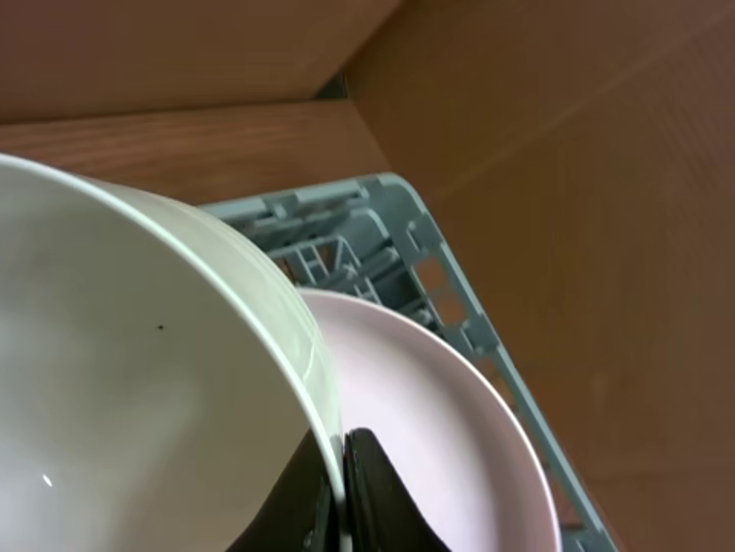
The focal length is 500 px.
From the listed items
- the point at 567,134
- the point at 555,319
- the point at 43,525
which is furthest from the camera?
the point at 555,319

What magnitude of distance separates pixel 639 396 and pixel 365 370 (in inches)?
17.13

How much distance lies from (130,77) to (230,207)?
0.16m

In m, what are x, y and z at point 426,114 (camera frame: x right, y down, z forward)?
(0.065, -0.180, 0.556)

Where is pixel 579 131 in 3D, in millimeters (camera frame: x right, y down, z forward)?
(199, -136, 477)

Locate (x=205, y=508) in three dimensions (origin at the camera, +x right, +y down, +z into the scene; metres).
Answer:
(-0.045, 0.064, 0.135)

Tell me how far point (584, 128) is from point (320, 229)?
269 millimetres

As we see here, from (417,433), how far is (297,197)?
18.3 cm

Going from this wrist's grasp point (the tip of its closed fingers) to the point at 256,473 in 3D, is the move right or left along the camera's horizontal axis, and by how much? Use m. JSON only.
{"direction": "left", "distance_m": 0.024}

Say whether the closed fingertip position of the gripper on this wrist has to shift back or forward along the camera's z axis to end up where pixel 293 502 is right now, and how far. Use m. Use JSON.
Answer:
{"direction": "back", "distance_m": 0.030}

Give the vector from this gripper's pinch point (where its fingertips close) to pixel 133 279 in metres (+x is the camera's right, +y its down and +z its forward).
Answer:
(-0.053, -0.033, 0.027)

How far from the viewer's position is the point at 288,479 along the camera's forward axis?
71 mm

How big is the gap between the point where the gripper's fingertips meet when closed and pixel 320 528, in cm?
3.2

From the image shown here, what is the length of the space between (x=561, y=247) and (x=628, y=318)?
0.09 metres

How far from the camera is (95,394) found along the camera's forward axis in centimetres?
13.4

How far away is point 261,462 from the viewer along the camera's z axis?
0.13m

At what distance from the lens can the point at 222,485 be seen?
13.6 centimetres

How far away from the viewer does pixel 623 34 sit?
0.44 meters

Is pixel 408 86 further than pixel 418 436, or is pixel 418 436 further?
pixel 408 86

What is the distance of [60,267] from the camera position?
11.6 cm

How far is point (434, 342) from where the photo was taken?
18.6 cm

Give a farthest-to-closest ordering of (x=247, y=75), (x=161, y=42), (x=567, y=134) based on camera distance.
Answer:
(x=567, y=134), (x=247, y=75), (x=161, y=42)

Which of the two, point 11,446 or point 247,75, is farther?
point 247,75

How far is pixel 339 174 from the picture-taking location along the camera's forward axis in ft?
1.73

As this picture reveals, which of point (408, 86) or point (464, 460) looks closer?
point (464, 460)

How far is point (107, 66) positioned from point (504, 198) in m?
0.39

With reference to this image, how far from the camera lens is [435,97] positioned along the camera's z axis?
54.5 cm
